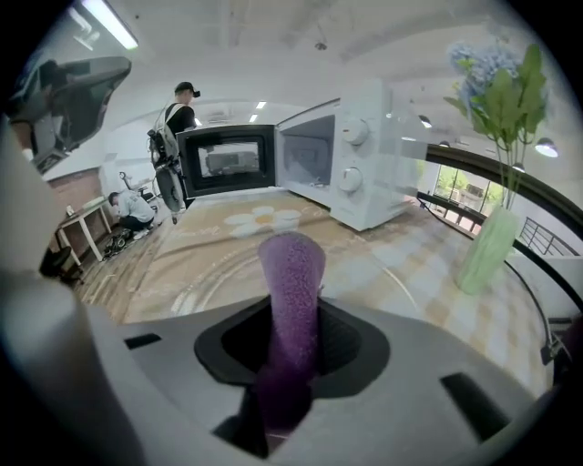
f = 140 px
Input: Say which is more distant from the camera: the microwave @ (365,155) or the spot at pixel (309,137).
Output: the spot at pixel (309,137)
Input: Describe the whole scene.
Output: A wide-angle gripper camera looks across a table with a patterned covering, where a white microwave stands with its door open. A fuzzy purple object is in the foreground, and a green vase with blue flowers is on the right. In the background, a person in a black cap is standing and another person is low down near a small table.
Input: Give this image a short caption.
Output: Gripper camera view of an open microwave on a table
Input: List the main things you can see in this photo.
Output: Microwave, purple object, vase of flowers, table, two people
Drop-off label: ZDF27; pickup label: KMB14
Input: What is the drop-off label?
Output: ZDF27
